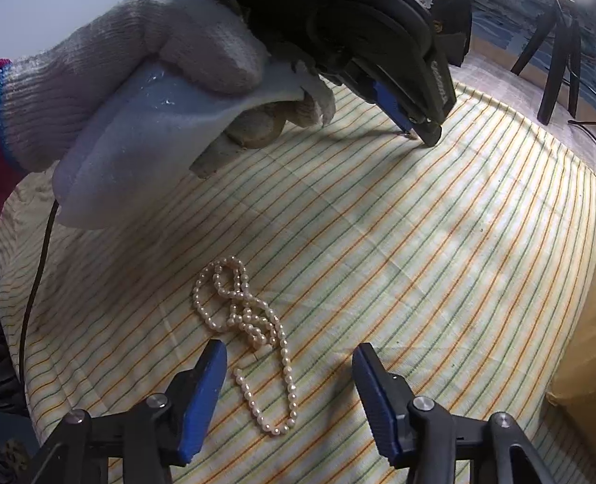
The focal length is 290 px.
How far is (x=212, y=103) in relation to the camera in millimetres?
95

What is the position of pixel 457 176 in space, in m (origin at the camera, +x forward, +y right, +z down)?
(0.175, 0.110, -0.047)

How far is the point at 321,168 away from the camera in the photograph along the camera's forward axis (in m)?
0.19

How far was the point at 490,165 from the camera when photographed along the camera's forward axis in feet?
0.59

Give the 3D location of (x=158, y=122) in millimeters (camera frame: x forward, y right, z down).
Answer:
(90, -49, -44)

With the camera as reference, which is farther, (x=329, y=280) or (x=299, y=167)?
(x=299, y=167)

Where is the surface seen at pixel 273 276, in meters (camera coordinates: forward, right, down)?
(0.154, -0.013, 0.018)

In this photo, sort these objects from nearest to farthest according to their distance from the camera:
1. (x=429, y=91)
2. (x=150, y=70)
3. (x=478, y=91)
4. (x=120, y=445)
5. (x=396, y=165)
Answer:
1. (x=120, y=445)
2. (x=150, y=70)
3. (x=429, y=91)
4. (x=396, y=165)
5. (x=478, y=91)

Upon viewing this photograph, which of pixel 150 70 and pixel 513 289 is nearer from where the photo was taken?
pixel 150 70

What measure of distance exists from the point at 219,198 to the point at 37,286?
0.615ft

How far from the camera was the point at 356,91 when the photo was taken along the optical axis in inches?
6.87

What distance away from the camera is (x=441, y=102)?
0.11m

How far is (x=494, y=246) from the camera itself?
145mm

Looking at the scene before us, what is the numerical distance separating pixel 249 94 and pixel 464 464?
0.19 meters

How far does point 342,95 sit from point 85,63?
8.52 inches

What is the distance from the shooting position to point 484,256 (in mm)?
143

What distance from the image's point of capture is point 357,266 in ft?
0.49

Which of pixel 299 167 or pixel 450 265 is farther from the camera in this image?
pixel 299 167

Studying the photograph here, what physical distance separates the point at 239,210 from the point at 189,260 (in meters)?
0.04

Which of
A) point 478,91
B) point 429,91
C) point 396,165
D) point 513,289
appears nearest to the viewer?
point 429,91

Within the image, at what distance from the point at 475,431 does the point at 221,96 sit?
0.459 feet

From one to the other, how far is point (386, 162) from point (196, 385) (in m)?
0.17

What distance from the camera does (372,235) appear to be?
15.9 centimetres
